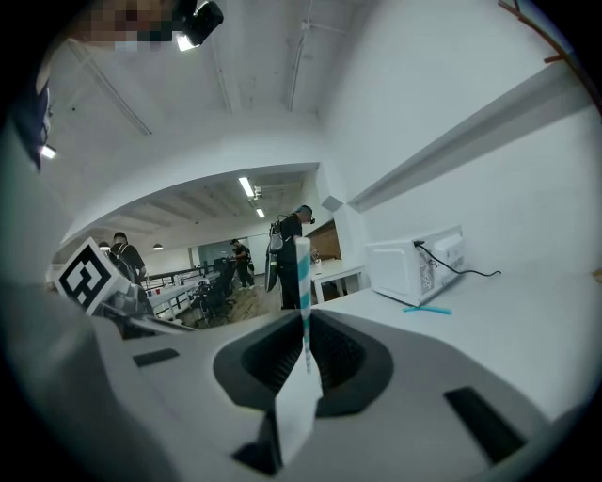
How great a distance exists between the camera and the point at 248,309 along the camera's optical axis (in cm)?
257.7

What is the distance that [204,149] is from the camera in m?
1.472

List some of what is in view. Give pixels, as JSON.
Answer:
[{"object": "straw", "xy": [302, 267]}]

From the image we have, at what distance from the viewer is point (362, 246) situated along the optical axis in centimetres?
162.8

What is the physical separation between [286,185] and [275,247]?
2649mm

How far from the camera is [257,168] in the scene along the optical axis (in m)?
1.625

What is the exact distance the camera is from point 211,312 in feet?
6.719

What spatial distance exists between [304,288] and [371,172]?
133.0 cm

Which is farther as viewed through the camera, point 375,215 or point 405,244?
point 375,215

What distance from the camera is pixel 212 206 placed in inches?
176.24

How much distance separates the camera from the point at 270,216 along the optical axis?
491.5 centimetres

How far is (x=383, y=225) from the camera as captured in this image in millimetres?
1299

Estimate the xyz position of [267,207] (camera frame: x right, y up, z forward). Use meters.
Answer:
(-1.404, 1.160, 4.956)

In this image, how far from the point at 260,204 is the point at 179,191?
3372mm

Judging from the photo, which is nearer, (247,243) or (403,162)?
(403,162)

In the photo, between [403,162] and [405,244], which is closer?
[405,244]

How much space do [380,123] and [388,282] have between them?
115.0cm

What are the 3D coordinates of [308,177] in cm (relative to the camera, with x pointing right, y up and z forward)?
(5.5, 146.0, 317.3)
